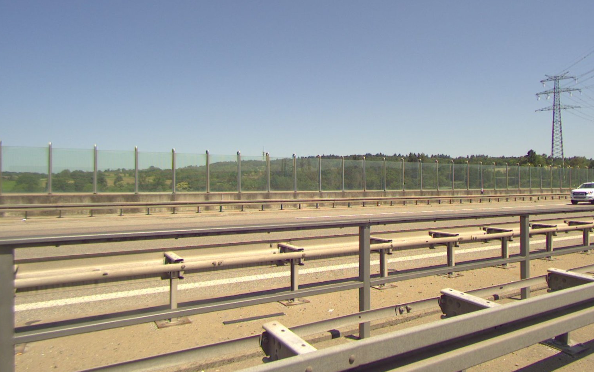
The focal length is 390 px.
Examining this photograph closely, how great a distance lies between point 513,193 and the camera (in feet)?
120

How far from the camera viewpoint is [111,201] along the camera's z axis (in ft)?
65.2

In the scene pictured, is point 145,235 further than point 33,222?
No

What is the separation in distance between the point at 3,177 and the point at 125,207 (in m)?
5.55

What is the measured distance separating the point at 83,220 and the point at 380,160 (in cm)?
2104

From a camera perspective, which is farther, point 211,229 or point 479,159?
point 479,159

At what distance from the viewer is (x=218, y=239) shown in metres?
10.3

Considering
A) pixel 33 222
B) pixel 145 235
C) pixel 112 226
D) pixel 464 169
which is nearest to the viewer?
pixel 145 235

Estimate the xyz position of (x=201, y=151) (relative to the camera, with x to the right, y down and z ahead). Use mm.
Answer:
(-5806, -2045, 23577)

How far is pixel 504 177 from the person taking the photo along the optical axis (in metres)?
38.1

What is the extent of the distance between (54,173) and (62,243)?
11.9m

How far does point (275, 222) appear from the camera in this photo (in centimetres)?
1544

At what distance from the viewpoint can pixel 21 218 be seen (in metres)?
17.6

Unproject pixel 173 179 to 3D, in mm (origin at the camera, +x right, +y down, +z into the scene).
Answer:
(-7147, -363, 22699)

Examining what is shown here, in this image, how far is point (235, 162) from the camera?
24378mm

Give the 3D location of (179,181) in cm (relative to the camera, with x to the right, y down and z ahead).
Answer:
(-692, -29, 2300)

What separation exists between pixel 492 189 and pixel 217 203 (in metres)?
27.2

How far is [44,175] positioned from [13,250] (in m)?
12.3

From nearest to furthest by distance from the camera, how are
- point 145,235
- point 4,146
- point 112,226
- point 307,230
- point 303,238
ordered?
1. point 303,238
2. point 145,235
3. point 307,230
4. point 112,226
5. point 4,146

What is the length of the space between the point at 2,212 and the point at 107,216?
15.3 ft

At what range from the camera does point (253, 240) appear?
33.8 ft

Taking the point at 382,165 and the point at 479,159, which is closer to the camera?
the point at 382,165

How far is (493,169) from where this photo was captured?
37.2 m
